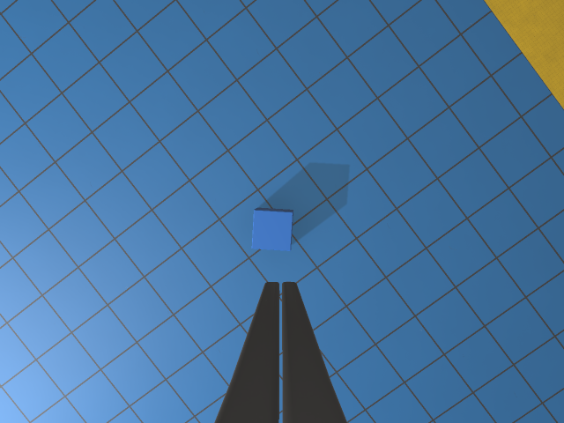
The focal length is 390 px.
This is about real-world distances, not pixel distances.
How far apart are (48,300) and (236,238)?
23.9 centimetres

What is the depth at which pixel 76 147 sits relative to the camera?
0.452 meters

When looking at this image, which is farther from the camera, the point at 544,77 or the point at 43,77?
the point at 544,77

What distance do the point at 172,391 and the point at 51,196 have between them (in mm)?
271

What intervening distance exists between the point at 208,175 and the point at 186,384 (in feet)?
0.820

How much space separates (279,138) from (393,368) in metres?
0.297

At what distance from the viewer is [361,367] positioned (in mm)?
455

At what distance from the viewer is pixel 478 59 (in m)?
0.429

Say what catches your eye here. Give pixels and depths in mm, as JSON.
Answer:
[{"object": "cube", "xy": [272, 229], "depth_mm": 408}]

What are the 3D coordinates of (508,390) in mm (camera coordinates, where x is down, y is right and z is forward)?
(207, 261, 450)

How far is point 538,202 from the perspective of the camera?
436mm

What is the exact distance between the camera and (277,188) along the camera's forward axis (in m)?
0.446

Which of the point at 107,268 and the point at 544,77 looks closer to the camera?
the point at 107,268

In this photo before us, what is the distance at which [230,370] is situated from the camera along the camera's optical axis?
46.2cm

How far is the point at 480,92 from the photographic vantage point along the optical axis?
0.431 m

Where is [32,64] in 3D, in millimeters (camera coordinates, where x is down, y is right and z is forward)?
(-169, -287, 448)

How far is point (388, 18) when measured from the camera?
430 mm
